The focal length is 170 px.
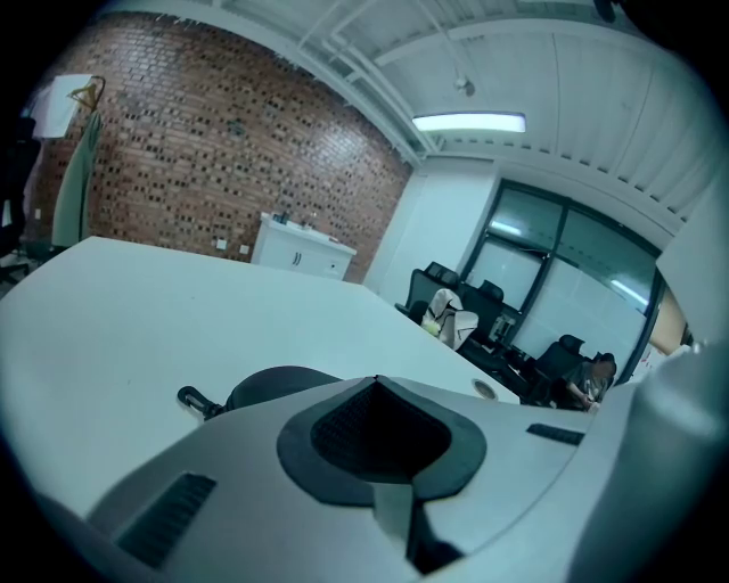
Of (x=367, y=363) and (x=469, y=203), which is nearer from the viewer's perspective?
(x=367, y=363)

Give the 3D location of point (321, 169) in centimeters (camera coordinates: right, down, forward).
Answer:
(-56.9, -141.2, 169.5)

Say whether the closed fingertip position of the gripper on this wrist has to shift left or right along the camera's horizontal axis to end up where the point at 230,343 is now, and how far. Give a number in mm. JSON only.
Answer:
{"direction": "left", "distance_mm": 172}

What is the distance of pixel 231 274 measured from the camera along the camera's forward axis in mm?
288

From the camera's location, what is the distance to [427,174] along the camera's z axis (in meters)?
2.329

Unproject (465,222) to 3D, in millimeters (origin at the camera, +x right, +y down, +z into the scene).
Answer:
(1187, -872, 1933)

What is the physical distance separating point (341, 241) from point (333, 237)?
6.02 inches

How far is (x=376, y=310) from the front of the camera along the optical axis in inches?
18.72

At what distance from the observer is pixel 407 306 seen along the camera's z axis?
1454 mm

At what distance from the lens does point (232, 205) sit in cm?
130.5

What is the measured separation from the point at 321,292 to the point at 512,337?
87.82 inches

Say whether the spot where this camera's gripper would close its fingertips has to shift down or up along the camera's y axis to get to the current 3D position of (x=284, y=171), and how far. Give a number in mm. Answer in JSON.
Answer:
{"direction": "up", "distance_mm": 1303}

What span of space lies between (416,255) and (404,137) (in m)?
1.891

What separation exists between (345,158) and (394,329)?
2.245 meters

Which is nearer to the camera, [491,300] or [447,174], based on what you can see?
[491,300]

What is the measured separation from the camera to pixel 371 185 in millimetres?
2211

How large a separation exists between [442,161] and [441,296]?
234.0 cm

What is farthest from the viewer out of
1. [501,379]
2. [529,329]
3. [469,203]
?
[469,203]

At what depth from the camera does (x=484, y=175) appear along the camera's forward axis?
176.4 centimetres

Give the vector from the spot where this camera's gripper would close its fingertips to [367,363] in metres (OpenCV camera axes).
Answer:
(-0.014, 0.055, 0.136)

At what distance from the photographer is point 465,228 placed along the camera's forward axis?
1.930 metres

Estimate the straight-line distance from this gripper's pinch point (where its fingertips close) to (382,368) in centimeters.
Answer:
15.4

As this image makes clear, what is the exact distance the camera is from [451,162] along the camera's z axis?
2.074 m

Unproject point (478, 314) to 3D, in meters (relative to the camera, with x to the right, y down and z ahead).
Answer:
(1.212, 0.264, 1.747)

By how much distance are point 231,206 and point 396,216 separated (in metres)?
2.258

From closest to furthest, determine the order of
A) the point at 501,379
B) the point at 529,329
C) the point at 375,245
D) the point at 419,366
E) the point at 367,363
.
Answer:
the point at 367,363 < the point at 419,366 < the point at 501,379 < the point at 529,329 < the point at 375,245

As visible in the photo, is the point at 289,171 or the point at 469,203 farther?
the point at 469,203
